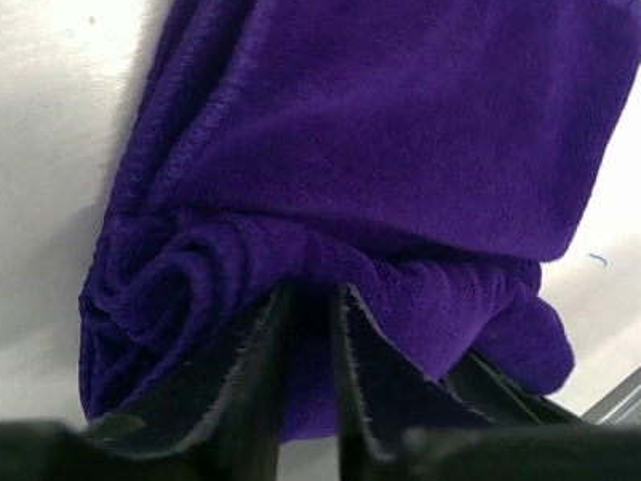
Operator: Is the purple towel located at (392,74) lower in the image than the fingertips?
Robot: No.
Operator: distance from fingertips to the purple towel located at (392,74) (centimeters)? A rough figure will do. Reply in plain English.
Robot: Distance from the claw tips to the purple towel located at (392,74) is estimated at 6cm.
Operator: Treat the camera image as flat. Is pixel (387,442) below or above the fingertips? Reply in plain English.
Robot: In the camera image, pixel (387,442) is below the fingertips.
